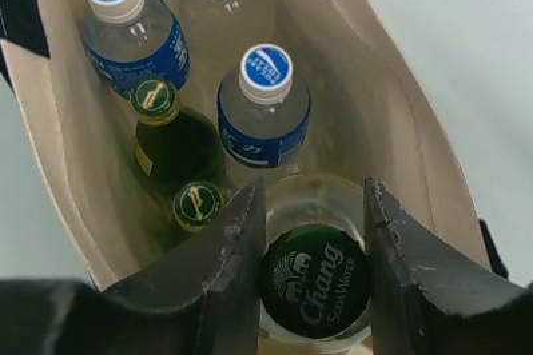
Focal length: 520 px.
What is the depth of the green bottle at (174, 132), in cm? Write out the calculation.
Real span: about 5.2 cm
Edges: (135, 147), (209, 121)
Span in pixels = sqrt((209 - 135)^2 + (147 - 121)^2) = 78 px
Distance from the camera = focal length * real span / span in pixels = 520 * 5.2 / 78 = 34.7 cm
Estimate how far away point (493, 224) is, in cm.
49.7
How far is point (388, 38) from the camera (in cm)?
25.7
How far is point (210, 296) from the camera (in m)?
0.07
